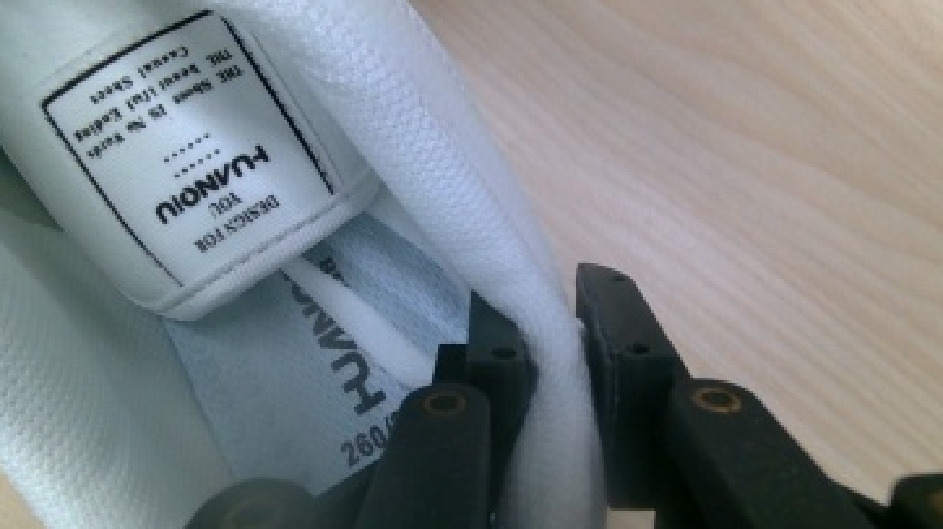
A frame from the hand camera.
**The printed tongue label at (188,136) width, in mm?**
47 mm

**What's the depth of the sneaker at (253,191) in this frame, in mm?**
128 mm

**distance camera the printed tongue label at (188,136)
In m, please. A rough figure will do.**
0.12 m

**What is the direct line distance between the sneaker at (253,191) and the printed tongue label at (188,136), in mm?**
17 mm

